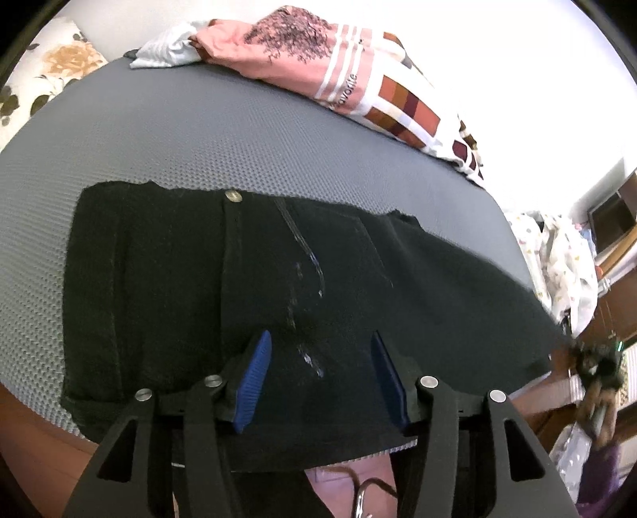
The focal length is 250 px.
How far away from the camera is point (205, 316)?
130 millimetres

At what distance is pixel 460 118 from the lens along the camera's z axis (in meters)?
0.523

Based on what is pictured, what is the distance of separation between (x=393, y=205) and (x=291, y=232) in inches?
7.12

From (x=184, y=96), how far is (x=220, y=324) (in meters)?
0.330

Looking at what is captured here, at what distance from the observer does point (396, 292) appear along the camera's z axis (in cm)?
20.7

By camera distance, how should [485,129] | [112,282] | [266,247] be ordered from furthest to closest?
[485,129] > [266,247] > [112,282]

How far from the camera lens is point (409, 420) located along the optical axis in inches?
2.45

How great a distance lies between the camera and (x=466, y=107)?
489 mm

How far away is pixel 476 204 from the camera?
50.3cm

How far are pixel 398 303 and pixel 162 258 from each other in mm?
186

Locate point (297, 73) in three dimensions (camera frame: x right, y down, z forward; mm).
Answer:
(-36, -322, 307)

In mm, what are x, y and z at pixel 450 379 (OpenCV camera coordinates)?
(124, 104, 191)

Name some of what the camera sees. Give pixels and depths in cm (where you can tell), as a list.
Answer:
- checked cloth (414, 116): 37.9 cm
- grey mesh mattress (239, 132)
- pink printed garment (311, 52)
- floral pillow (52, 68)

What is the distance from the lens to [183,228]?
0.143 m

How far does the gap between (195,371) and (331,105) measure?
0.448m

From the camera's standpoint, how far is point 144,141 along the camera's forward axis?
0.184 m

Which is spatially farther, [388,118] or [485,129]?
[485,129]

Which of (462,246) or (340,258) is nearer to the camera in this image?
(340,258)
